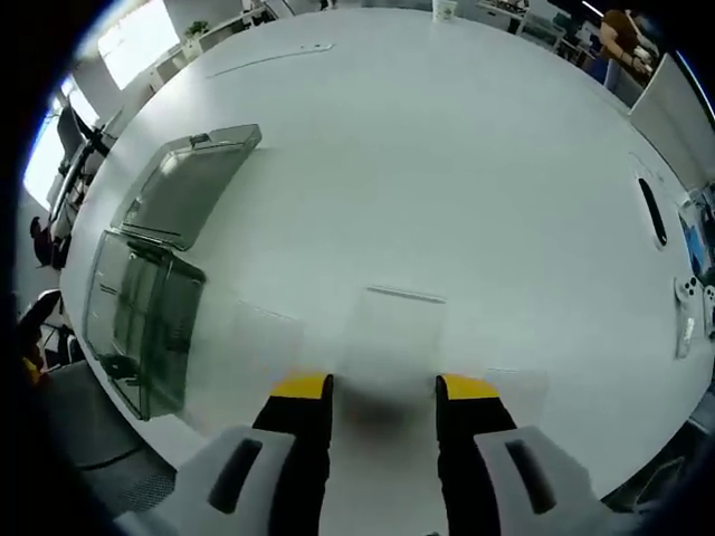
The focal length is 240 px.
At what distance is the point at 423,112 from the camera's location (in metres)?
0.181

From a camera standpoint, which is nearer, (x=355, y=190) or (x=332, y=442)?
(x=332, y=442)

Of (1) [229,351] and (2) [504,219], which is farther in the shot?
(2) [504,219]

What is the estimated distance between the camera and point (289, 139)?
6.87 inches

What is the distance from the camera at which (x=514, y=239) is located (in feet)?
0.466

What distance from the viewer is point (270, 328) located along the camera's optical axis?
0.423 feet

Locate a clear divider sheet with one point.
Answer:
[397,324]

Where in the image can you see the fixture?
(140,307)

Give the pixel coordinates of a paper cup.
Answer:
[446, 9]

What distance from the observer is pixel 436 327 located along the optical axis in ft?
0.418

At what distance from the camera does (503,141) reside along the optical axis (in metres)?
0.172

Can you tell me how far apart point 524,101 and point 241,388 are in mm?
418

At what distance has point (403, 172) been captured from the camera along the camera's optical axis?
6.24 inches

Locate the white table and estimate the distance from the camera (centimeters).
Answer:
(469,145), 16.8 centimeters

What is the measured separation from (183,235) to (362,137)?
15.4 centimetres

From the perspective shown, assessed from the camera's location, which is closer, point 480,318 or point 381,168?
point 480,318

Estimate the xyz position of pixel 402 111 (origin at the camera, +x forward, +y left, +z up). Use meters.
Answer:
(0.182, -0.024, 0.151)

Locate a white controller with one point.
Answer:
[679, 302]

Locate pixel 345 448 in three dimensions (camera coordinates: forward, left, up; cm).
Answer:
(10.8, 1.8, -10.2)

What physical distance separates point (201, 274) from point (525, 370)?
227 mm

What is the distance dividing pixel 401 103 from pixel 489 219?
0.145 metres

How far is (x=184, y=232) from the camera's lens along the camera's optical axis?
0.115m
